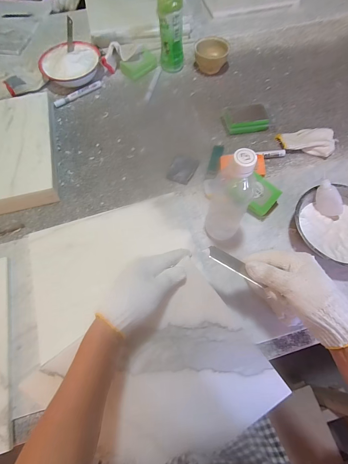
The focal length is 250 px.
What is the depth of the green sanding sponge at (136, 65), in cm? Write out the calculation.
Opposite edges: (122, 73), (157, 58)
Actual size ≈ 10.7 cm
Size in pixels = √((157 - 122)² + (73 - 58)²) = 38 px
Depth = focal length · actual size / size in pixels = 250 · 10.7 / 38 = 70.4 cm
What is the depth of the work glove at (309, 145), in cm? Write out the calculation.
Opposite edges: (277, 140), (335, 140)
Actual size ≈ 13.6 cm
Size in pixels = 335 - 277 = 58 px
Depth = focal length · actual size / size in pixels = 250 · 13.6 / 58 = 58.6 cm
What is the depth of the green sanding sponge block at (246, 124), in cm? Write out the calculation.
Opposite edges: (222, 120), (268, 127)
Actual size ≈ 11.5 cm
Size in pixels = √((268 - 222)² + (127 - 120)²) = 47 px
Depth = focal length · actual size / size in pixels = 250 · 11.5 / 47 = 61.2 cm
